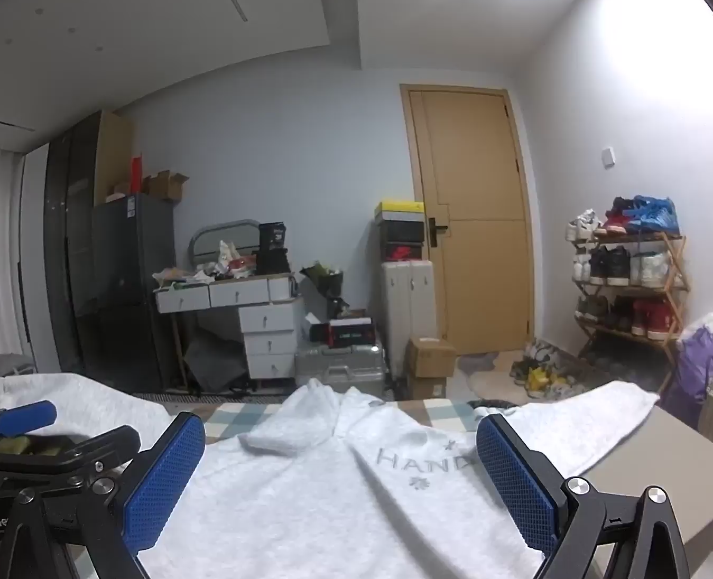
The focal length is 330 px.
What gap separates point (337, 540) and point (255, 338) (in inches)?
63.25

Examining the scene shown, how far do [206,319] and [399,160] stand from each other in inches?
68.51

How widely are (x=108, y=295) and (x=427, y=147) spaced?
8.040 ft

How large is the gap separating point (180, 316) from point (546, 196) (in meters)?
2.687

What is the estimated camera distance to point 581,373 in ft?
4.762

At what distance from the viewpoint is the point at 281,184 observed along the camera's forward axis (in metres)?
2.166

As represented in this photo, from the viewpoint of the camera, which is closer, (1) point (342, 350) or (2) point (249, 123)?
(1) point (342, 350)

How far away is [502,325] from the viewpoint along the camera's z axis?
2257 millimetres

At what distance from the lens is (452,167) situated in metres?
2.184

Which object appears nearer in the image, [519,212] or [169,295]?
[169,295]

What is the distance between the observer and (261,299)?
1.799 meters

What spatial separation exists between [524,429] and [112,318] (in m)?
2.298

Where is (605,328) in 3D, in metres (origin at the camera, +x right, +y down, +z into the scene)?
(1.138, 0.147, 1.159)

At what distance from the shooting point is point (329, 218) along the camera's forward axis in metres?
2.186

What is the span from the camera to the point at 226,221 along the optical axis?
2.173 metres

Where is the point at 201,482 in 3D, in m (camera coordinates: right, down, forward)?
(-0.235, 0.288, 0.390)

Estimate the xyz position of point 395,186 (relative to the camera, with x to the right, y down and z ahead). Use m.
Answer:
(0.274, -0.721, 2.182)

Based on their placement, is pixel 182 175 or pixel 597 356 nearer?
pixel 597 356

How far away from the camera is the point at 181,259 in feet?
7.159

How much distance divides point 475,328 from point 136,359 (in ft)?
7.783

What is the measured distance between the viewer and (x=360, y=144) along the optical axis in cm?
215.8
